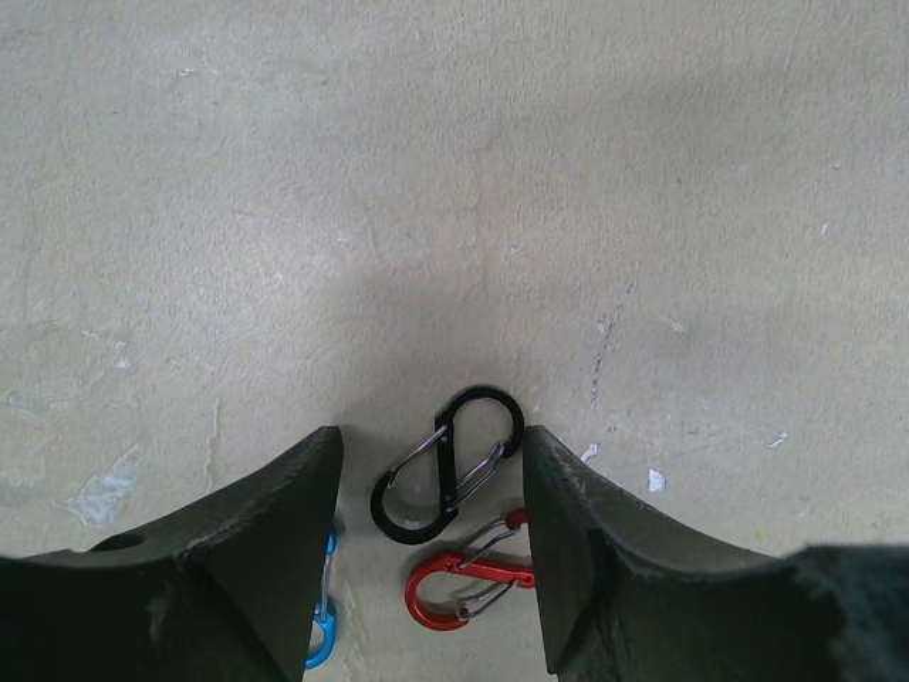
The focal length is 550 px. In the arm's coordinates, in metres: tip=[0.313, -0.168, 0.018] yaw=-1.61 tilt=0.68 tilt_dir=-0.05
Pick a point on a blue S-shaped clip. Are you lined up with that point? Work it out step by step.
Blue S-shaped clip: pixel (320, 659)
Where the gripper would land, going straight down: (431, 437)
Error right in the image ~ -0.033 m
Error up in the image ~ -0.069 m
Image right, in the arm's axes = (cos(yaw), sin(yaw)) = (cos(-1.61), sin(-1.61)) = (-0.039, -0.999)
Image up, in the arm's axes = (-sin(yaw), cos(yaw)) = (0.999, -0.039)
Move = error right * image right + error up * image up = -0.033 * (-0.039, -0.999) + (-0.069) * (0.999, -0.039) = (-0.068, 0.036) m
Goal = tip + move = (0.313, -0.168) + (-0.068, 0.036) = (0.245, -0.132) m
Distance to move = sqrt((-0.068)**2 + 0.036**2) = 0.077 m
Lined up (within 0.02 m)? 0.077 >= 0.02, so no
